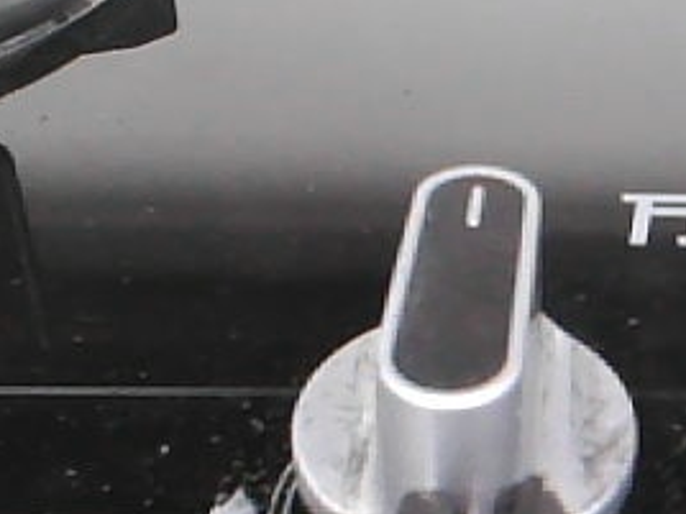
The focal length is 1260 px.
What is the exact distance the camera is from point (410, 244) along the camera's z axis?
15.0 cm

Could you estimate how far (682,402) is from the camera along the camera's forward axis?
7.25 inches

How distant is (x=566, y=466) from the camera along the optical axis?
0.149 meters

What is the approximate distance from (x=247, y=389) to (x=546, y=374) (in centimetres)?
5.5

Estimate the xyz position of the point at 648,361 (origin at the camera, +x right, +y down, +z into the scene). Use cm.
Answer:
(4.7, 1.6, 19.2)

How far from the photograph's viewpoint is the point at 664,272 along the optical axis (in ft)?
0.689

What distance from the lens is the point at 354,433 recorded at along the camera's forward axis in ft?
0.509

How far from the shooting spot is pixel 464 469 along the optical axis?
0.132 meters

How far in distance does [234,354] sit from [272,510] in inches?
1.35

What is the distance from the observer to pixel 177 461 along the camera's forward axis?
0.182m

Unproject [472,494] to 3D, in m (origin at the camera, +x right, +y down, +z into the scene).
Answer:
(0.011, 0.021, 0.112)

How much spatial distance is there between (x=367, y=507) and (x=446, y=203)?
3.9 cm

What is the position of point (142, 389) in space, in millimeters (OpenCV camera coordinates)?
(-30, 20, 195)

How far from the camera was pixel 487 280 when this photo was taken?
0.144 m

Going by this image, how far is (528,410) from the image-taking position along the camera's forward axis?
0.138 m
